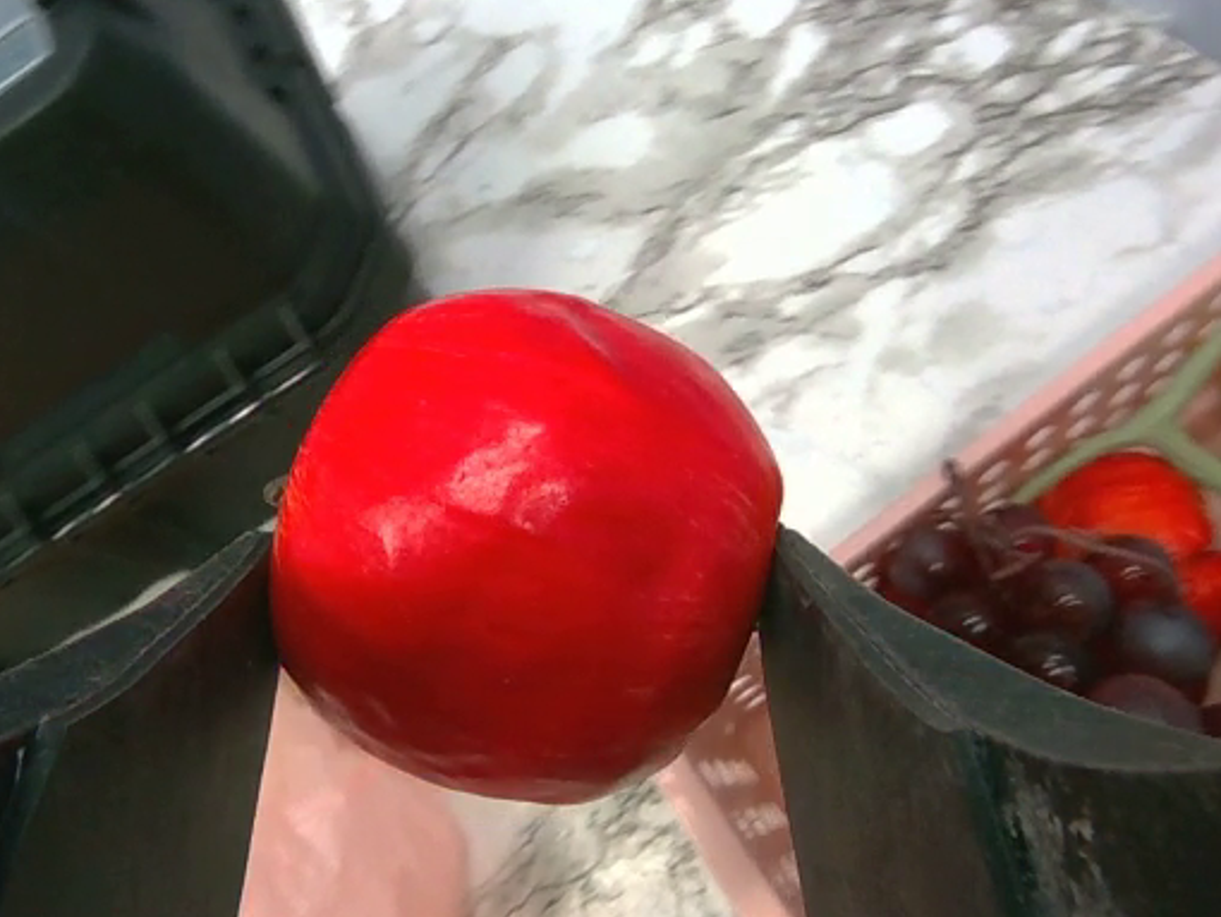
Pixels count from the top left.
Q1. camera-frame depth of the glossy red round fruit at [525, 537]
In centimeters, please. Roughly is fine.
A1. 11

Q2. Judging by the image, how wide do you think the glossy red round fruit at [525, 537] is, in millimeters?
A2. 66

